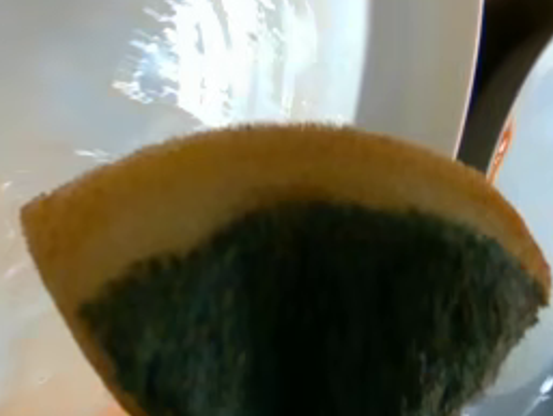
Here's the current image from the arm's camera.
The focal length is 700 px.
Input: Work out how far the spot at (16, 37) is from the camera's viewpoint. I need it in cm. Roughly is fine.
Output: 11 centimetres
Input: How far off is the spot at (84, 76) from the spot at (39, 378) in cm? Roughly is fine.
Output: 6 centimetres
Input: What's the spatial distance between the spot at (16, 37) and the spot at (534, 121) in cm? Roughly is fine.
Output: 21 centimetres
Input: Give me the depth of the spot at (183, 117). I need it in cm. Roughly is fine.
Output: 14 centimetres
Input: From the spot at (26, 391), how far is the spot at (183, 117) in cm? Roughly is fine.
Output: 6 centimetres
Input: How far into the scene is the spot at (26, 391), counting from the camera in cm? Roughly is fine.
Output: 13 centimetres
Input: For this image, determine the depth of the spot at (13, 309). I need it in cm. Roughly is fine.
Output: 12 centimetres
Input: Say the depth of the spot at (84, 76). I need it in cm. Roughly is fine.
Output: 12 centimetres
